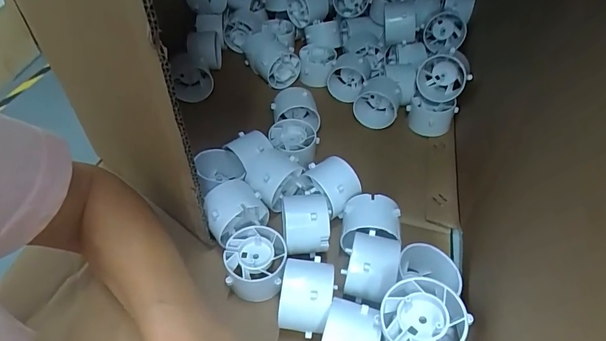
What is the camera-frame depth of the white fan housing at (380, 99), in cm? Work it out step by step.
Opposite edges: (377, 76), (377, 129)
Actual span across the line of sight ≈ 6.1 cm
Span in the image = 129 - 76 = 53 px
Focal length ≈ 380 px
Distance = focal length · actual span / span in the image = 380 · 6.1 / 53 = 43.7 cm
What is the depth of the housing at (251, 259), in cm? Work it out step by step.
Opposite edges: (255, 225), (255, 302)
Actual span across the line of sight ≈ 6.1 cm
Span in the image = 302 - 225 = 77 px
Distance = focal length · actual span / span in the image = 380 · 6.1 / 77 = 30.1 cm
